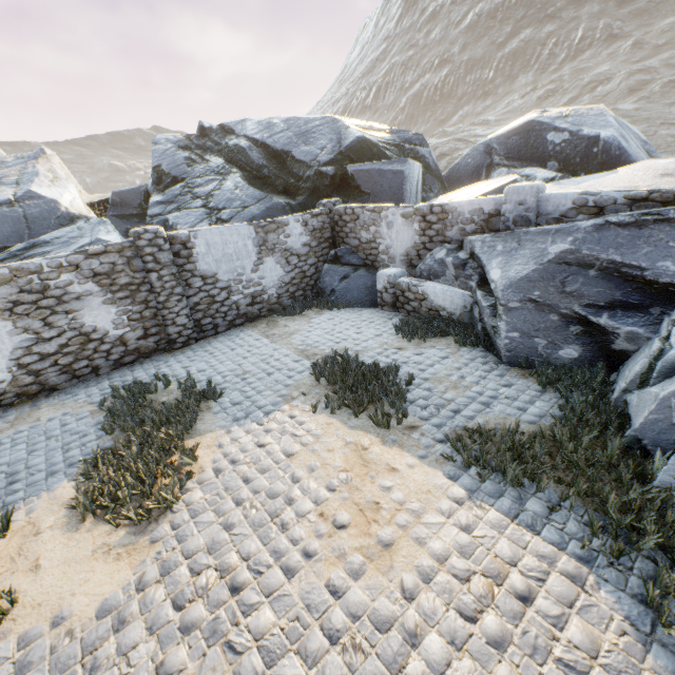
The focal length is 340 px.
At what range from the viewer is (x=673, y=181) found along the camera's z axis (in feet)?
31.1

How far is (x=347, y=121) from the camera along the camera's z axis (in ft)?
51.5

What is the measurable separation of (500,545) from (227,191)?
47.2ft

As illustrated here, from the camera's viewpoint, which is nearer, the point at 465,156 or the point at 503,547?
the point at 503,547

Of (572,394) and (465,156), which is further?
(465,156)

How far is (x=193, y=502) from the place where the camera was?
4.58 meters

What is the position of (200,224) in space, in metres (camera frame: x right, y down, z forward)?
(-5.14, -4.26, 12.70)

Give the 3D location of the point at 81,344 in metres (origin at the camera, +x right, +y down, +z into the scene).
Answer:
(-6.13, 0.16, 8.09)

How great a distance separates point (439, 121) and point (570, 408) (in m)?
76.0

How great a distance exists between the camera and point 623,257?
5.81 m

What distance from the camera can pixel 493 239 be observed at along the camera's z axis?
7543 mm

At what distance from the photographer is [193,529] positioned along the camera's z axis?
13.8 feet

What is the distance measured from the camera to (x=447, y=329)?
8.34m

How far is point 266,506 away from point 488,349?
18.2ft

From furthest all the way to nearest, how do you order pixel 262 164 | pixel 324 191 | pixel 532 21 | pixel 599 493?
pixel 532 21, pixel 262 164, pixel 324 191, pixel 599 493

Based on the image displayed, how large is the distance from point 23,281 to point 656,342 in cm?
1169

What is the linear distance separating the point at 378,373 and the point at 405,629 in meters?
4.09

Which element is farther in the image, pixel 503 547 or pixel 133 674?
pixel 503 547

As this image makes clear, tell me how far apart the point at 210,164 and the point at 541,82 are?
65546 millimetres

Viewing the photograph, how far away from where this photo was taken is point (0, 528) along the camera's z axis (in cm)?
435

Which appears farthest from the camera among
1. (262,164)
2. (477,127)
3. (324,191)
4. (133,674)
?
(477,127)

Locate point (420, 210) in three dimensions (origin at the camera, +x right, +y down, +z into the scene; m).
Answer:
(2.29, -3.52, 9.35)

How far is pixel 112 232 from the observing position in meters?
12.5
